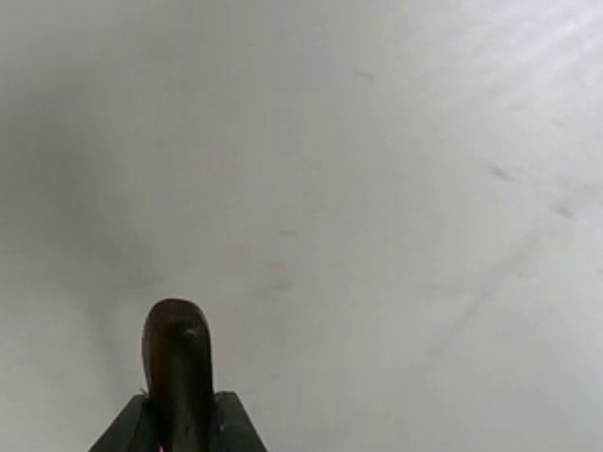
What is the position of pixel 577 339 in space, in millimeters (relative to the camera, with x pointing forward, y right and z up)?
(194, 68, -29)

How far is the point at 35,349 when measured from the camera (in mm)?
180

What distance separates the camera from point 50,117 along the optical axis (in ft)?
0.49

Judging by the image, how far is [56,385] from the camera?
0.614 ft

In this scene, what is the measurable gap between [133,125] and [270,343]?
65mm

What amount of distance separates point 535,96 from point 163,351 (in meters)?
0.09

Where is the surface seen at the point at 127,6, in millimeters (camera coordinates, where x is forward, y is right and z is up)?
(140, -32, 40)

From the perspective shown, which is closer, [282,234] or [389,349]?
[282,234]

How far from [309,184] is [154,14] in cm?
4.7

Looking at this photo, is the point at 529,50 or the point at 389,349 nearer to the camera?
the point at 529,50

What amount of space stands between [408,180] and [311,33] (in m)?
0.04

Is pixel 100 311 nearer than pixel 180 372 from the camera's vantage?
No

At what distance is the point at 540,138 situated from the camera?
0.16 meters

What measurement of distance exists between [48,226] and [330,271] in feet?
0.21

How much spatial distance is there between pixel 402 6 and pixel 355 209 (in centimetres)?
4.3

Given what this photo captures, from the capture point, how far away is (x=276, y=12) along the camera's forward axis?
144 mm

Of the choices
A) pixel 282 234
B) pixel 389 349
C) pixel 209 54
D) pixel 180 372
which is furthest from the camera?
pixel 389 349

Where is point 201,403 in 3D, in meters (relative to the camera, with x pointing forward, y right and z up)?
(0.132, -0.018, -0.032)

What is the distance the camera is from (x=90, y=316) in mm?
176

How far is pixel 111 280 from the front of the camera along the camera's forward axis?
0.17 m

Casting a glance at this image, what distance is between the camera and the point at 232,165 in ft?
0.52

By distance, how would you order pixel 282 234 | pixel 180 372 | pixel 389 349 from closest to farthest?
pixel 180 372 → pixel 282 234 → pixel 389 349

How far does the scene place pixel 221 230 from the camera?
16.7 cm
